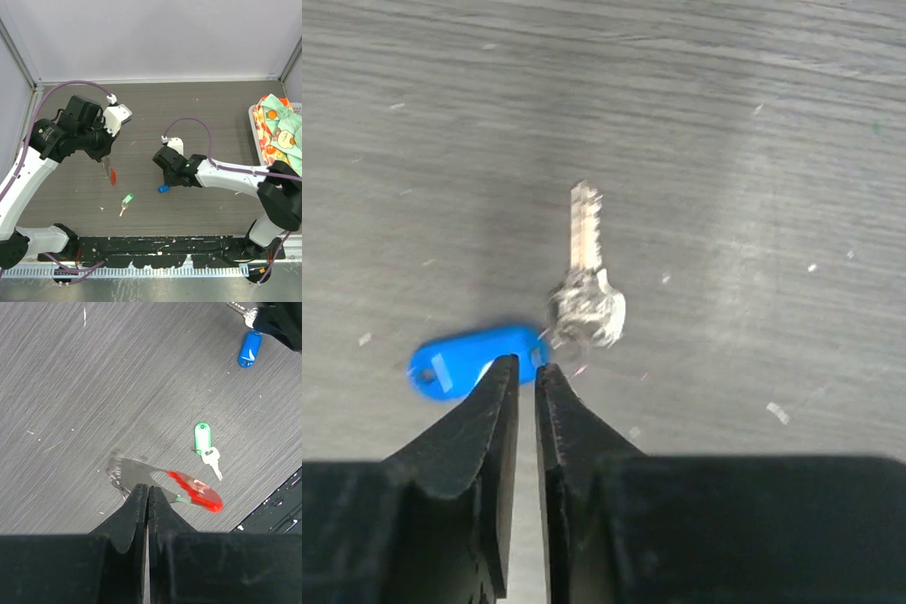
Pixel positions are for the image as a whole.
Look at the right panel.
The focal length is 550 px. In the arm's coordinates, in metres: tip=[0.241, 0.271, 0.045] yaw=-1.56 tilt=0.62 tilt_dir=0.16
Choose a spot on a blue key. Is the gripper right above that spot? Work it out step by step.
Blue key: pixel (468, 359)
Spot straight below the gripper: (537, 338)
Error right in the picture ~ -0.022 m
Error up in the picture ~ -0.008 m
Picture right, in the arm's axes = (cos(yaw), sin(yaw)) = (cos(-1.56), sin(-1.56)) = (0.011, -1.000)
Picture up, in the arm's axes = (-sin(yaw), cos(yaw)) = (1.000, 0.011)
Move = error right * picture right + error up * picture up = -0.022 * (0.011, -1.000) + (-0.008) * (1.000, 0.011) = (-0.008, 0.022) m
Target = tip + move = (0.241, 0.271) + (-0.008, 0.022) = (0.233, 0.293) m
Length of the move = sqrt((-0.008)**2 + 0.022**2) = 0.023 m
Lined up (within 0.02 m)? 0.023 >= 0.02, so no
